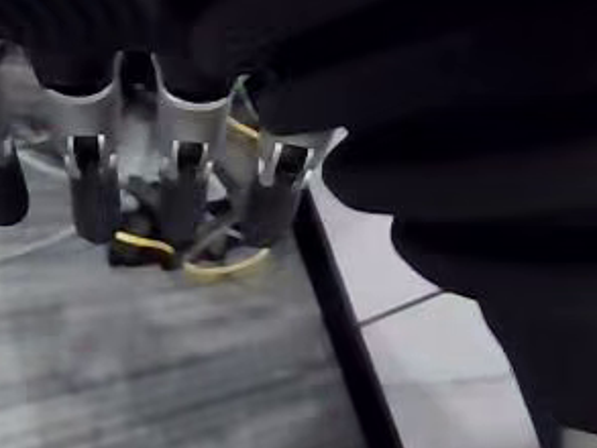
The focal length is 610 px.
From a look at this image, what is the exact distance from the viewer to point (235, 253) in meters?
0.862

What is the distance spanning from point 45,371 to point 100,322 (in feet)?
0.315

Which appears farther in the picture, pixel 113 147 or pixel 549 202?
pixel 113 147

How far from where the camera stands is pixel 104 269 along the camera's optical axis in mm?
759

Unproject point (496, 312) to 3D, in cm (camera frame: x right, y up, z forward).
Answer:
(2.2, -1.0, 7.4)

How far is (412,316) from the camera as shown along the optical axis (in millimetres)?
843

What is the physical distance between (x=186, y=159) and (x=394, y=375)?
0.758 meters

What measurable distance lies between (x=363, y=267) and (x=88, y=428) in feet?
1.445

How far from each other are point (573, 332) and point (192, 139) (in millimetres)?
102

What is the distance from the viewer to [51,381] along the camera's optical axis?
2.127 feet

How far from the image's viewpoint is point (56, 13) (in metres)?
0.083

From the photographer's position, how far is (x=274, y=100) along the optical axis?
0.078 meters

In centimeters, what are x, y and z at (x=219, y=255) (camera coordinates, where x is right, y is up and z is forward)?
(-10.7, -4.2, 83.9)

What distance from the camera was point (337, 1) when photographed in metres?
0.062

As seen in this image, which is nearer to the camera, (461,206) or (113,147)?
(461,206)

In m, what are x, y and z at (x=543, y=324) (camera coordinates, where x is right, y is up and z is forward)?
(0.025, -0.011, 0.070)

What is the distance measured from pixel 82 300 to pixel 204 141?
24.73 inches

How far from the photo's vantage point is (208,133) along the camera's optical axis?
0.485 feet

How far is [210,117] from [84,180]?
42 millimetres

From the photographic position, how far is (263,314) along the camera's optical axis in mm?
895
